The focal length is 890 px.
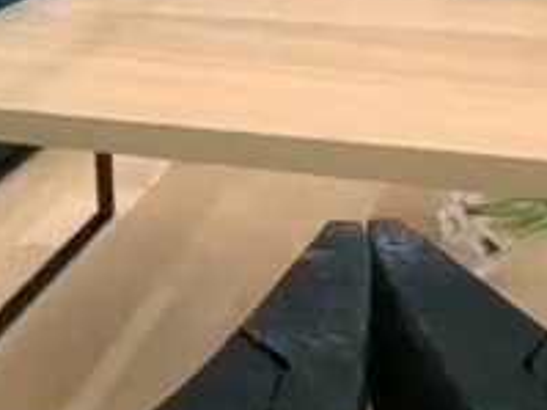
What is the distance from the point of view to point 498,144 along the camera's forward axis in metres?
0.25

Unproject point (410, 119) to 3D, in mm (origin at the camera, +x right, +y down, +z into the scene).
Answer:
(42, -26, 270)

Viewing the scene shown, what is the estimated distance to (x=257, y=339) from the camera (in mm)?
74

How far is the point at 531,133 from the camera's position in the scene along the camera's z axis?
0.853 feet

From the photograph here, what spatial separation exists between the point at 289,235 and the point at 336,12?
170mm

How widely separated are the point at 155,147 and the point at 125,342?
0.578ft

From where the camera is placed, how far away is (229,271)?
19.11 inches

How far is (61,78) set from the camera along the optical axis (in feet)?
1.02

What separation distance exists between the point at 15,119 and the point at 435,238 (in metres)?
0.30

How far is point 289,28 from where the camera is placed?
0.36 metres

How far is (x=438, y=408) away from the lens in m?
0.07

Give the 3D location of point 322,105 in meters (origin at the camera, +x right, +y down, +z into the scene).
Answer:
(0.015, -0.032, 0.281)

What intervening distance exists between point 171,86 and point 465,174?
10.6cm

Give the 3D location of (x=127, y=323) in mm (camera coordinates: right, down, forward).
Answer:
(-71, 56, 440)

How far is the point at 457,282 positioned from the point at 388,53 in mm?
254

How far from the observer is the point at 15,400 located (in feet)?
1.28

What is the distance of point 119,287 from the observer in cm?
47.1
